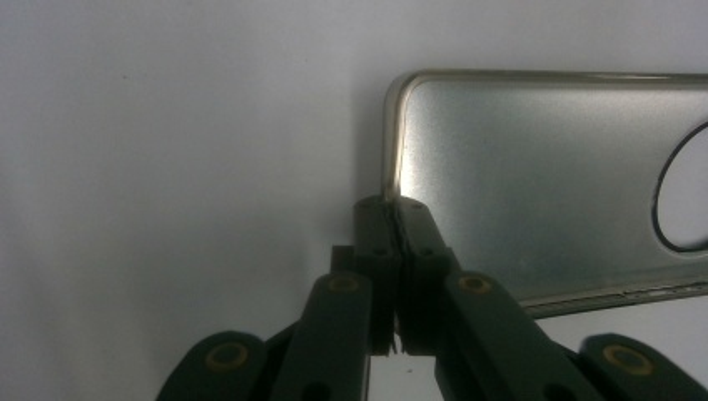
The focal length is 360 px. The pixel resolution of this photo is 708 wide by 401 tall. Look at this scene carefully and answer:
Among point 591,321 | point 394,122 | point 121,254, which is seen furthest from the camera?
point 591,321

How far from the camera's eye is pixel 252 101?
0.347 feet

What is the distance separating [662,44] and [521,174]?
0.06 metres

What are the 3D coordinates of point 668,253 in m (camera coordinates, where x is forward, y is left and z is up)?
(0.139, -0.122, -0.021)

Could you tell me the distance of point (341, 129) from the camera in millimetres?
112

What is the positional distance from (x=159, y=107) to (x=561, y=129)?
0.11 meters

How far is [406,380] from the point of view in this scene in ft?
0.42

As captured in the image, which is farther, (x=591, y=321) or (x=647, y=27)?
(x=591, y=321)

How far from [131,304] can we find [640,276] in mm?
186

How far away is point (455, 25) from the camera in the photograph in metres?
0.11

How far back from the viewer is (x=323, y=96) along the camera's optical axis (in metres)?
0.11

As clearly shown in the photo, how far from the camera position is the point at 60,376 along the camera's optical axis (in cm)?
11.9

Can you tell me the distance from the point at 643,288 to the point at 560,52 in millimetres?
107

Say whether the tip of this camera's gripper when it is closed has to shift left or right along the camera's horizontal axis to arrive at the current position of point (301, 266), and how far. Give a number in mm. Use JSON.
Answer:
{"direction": "left", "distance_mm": 26}

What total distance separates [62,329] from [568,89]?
167 mm

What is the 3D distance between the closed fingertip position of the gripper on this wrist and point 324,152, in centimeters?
2.8

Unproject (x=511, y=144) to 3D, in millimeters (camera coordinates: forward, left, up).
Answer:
(99, -43, 15)

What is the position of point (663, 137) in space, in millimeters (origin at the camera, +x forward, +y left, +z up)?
(118, -102, 20)

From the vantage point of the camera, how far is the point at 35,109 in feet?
0.32

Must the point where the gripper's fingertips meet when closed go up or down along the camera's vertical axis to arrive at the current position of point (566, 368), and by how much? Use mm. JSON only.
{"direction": "down", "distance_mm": 17}

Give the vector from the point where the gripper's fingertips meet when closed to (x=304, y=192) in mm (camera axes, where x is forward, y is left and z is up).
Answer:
(4, 24, 9)

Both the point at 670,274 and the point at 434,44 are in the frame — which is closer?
the point at 434,44

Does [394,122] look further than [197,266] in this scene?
No

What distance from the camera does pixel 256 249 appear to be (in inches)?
4.68

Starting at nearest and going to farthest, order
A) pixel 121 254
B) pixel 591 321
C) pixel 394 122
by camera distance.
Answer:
pixel 394 122
pixel 121 254
pixel 591 321

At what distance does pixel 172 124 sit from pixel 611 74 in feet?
0.40

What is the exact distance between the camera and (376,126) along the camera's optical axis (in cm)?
9.2
